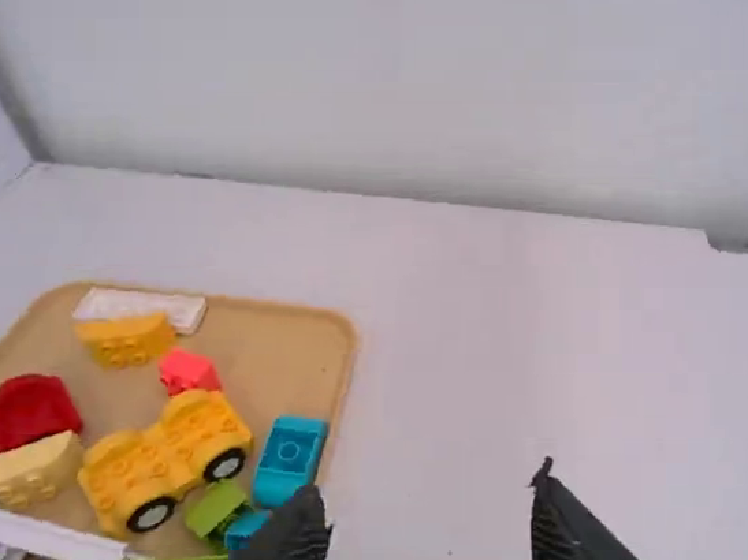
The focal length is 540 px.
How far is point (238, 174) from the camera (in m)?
0.596
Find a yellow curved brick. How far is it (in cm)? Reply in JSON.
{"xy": [126, 340], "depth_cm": 38.7}
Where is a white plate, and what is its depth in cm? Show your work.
Pixel: (140, 306)
Opposite edges: (76, 305), (203, 315)
Apparent span = sqrt((203 - 76)^2 + (315 - 305)^2) = 127 px
Real span ≈ 10.4 cm
Distance = focal length * real span / apparent span = 540 * 10.4 / 127 = 44.2 cm
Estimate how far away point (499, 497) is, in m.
0.349
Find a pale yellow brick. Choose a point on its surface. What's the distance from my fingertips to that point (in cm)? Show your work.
Where the fingertips would meet: pixel (428, 508), depth ≈ 9.5 cm
Pale yellow brick: pixel (30, 471), depth ≈ 31.7 cm
Forward = object depth - fingertip depth = 31.7 - 9.5 = 22.2 cm
Right of the fingertips ≈ -23.7 cm
Down from the fingertips ≈ 6.0 cm
Straight-line distance = sqrt(forward^2 + right^2 + down^2) = sqrt(22.2^2 + (-23.7)^2 + 6.0^2) = 33.0 cm
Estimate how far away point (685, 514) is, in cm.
34.5
